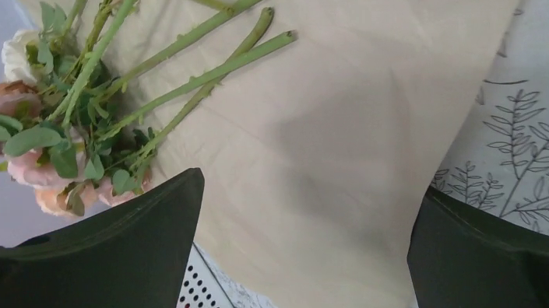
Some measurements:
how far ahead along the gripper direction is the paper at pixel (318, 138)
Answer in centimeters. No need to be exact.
2 cm
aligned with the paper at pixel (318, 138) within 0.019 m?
yes
